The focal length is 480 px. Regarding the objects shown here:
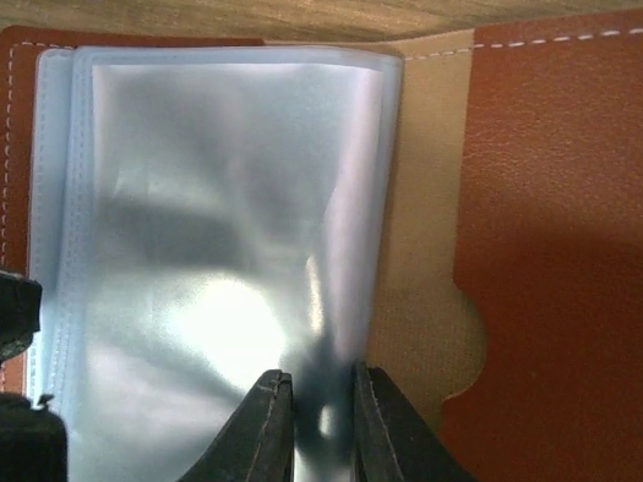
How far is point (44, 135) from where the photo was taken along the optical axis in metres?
0.099

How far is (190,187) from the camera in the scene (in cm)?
9.3

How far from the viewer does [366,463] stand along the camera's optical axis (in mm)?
78

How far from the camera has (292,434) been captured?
3.50 inches

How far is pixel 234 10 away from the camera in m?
0.098

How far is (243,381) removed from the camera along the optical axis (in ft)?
0.309

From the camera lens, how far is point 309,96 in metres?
0.085

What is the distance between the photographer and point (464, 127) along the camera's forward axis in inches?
3.32

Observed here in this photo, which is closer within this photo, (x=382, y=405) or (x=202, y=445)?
(x=382, y=405)

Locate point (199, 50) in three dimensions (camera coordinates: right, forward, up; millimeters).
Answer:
(-23, 90, 36)

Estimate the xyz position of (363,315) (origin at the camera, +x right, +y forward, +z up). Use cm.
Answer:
(0.8, 8.9, -1.4)

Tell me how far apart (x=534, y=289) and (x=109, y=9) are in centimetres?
10.4

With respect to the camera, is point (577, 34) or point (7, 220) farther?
point (7, 220)

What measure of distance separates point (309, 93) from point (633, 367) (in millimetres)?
72

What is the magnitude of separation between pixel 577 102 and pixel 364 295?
0.049 meters

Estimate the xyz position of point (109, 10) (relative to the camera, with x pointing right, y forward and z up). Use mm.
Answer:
(-46, 103, 50)

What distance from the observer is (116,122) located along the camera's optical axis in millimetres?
94

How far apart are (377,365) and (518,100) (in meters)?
0.054

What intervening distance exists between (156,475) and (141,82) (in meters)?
0.080

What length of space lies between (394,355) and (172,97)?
6.5cm
